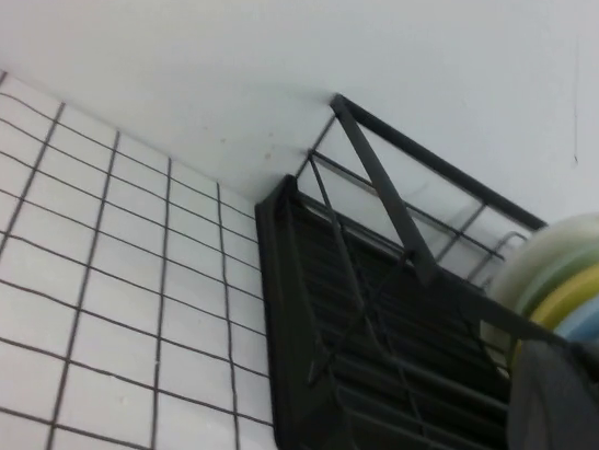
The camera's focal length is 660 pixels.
Input: The surface at (45, 293) and the surface at (367, 242): which one is nearer to the camera? Reply in plain English.
Output: The surface at (45, 293), by the look of it.
Input: Estimate depth: the surface at (297, 52). Measure in inches. No need to be exact. Reply in plain English.
Output: Looks like 21 in.
Input: Say the depth of the surface at (156, 253). Measure in inches. No need to be exact. Reply in plain English.
Output: 18 in.
Input: camera to the surface at (491, 295) distance pls
Measure in inches. No need to be exact. Reply in plain English.
Output: It's about 21 in away.
